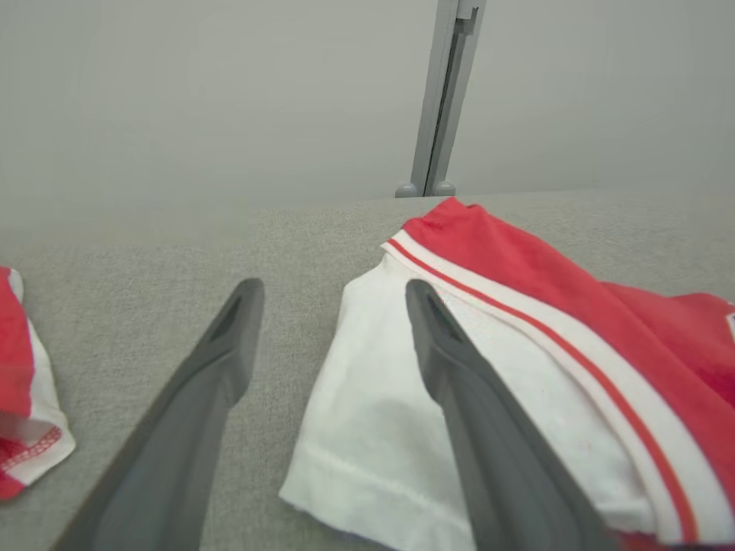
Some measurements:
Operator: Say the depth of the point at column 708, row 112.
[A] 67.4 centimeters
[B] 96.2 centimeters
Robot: A
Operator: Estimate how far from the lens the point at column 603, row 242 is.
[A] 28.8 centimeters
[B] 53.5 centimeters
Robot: A
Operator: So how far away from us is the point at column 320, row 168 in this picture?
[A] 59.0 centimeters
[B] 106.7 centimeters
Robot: A
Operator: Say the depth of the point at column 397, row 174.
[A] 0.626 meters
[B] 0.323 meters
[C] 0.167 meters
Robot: A
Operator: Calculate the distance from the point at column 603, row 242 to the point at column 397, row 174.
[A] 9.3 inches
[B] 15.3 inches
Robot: B
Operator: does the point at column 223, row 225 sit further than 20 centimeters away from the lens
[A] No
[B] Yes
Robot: B
